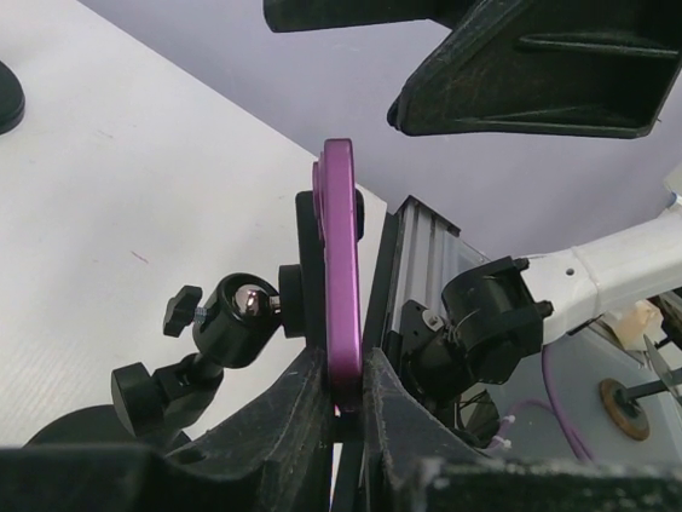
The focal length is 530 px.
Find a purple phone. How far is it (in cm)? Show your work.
Position in the image: (334, 166)
Endpoints: (330, 139), (350, 411)
Apparent size = √((350 - 330)² + (411 - 139)²) = 273 px
Real size ≈ 6.7 cm
Depth = focal length · real size / apparent size = 530 · 6.7 / 273 = 13.0 cm
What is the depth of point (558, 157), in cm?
69.6
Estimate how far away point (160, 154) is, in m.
0.513
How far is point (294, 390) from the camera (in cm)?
10.7
